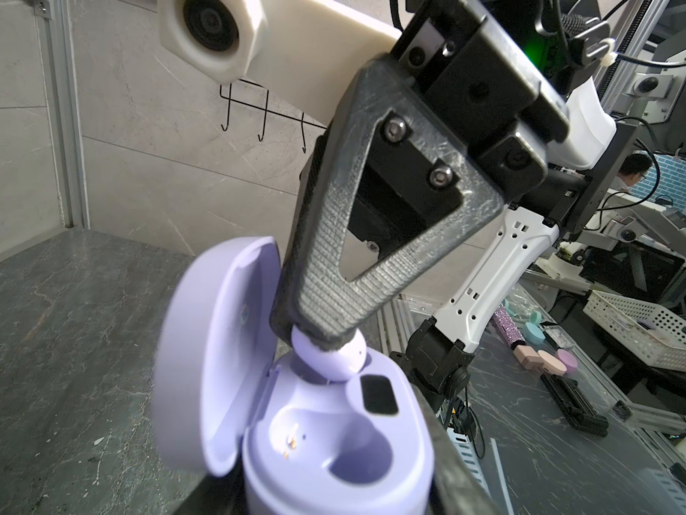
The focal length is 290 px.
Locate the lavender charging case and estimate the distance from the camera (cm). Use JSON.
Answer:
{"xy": [330, 449], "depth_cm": 6.5}

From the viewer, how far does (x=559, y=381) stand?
2.037ft

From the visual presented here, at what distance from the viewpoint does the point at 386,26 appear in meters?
0.10

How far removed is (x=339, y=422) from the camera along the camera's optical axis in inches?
2.68

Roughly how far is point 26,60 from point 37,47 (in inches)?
1.29

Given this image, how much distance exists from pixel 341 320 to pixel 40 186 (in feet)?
2.65

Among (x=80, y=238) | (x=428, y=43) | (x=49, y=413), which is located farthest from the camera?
(x=80, y=238)

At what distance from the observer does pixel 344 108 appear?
9.1 cm

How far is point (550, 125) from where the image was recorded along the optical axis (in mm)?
96

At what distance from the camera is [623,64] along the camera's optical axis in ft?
1.69

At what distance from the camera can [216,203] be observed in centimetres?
67.3

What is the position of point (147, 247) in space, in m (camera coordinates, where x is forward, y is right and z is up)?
(0.643, -0.442, 0.022)

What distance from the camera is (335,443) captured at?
6.6cm

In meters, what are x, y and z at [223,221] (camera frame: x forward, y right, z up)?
(0.692, -0.290, 0.084)

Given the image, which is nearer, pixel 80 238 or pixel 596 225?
pixel 80 238

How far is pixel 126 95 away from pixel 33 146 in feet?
0.63

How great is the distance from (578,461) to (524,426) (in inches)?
3.28

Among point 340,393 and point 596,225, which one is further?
point 596,225

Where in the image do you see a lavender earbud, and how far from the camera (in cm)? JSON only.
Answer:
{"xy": [330, 358], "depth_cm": 7.7}
